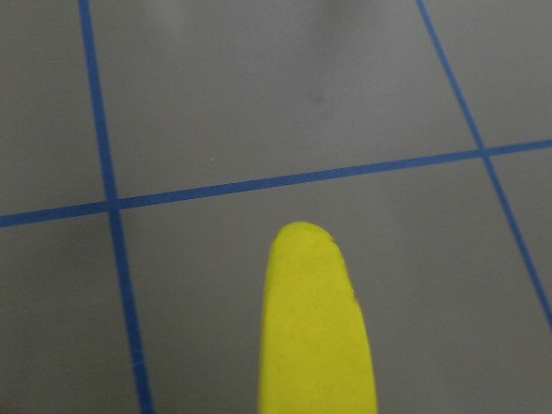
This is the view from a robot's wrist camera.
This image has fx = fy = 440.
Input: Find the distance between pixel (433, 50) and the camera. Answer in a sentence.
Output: The range from the camera to pixel (433, 50) is 477 mm.
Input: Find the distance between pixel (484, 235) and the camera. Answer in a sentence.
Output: The range from the camera to pixel (484, 235) is 421 mm.
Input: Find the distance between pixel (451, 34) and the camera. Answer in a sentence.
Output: The range from the camera to pixel (451, 34) is 487 mm.
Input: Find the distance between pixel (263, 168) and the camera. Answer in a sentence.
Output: The range from the camera to pixel (263, 168) is 415 mm.
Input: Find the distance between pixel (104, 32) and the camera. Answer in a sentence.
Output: The range from the camera to pixel (104, 32) is 437 mm.
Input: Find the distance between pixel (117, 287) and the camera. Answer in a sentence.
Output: The range from the camera to pixel (117, 287) is 370 mm.
